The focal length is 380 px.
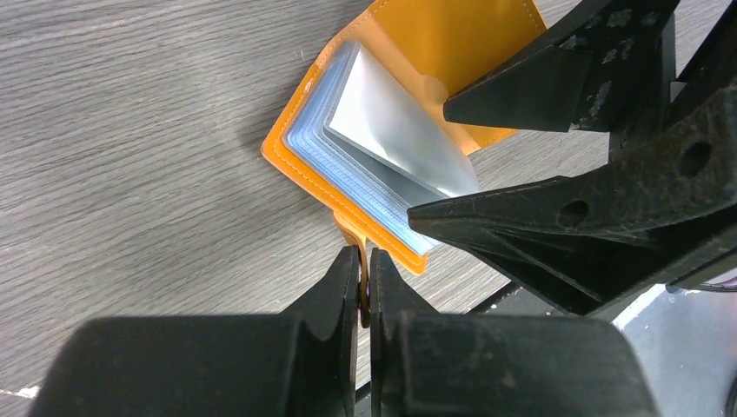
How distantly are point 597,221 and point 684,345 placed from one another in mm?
539

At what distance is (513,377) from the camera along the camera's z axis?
1.21 inches

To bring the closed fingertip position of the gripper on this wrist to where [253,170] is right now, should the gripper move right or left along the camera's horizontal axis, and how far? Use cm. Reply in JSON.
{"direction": "left", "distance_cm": 5.2}

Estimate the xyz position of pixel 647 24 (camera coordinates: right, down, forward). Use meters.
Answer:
(0.098, -0.065, 0.130)

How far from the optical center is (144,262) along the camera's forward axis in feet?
0.54

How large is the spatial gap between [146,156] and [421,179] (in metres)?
0.12

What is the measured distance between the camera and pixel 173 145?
162mm

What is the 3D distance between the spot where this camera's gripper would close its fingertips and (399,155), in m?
0.05

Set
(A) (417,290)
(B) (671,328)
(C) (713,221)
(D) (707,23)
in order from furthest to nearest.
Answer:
(B) (671,328) > (D) (707,23) > (A) (417,290) > (C) (713,221)

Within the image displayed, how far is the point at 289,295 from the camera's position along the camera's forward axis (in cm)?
20.1

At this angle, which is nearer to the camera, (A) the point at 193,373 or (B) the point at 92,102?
(A) the point at 193,373

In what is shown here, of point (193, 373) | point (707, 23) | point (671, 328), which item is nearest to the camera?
point (193, 373)

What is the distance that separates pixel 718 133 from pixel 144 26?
184 millimetres

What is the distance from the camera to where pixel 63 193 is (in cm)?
14.6

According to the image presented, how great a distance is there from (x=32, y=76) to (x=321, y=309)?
0.468ft

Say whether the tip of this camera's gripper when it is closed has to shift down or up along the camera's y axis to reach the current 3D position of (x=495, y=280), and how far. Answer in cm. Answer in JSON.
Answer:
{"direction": "down", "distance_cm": 3.4}

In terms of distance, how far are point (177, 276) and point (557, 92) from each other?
190 millimetres

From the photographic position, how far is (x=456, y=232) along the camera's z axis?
0.15m

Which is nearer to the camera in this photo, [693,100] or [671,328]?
[693,100]

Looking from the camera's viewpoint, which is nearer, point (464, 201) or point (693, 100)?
point (693, 100)

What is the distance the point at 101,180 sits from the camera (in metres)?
0.15

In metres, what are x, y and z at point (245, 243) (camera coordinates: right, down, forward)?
(-0.060, 0.017, 0.184)

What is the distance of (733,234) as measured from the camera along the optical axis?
74 mm

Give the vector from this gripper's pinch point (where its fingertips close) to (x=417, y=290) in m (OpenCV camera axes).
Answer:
(0.035, 0.034, 0.095)

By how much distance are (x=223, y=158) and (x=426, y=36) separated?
0.11 meters

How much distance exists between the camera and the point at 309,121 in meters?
0.16

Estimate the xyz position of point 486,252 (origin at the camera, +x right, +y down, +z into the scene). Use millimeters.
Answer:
(49, 18, 157)
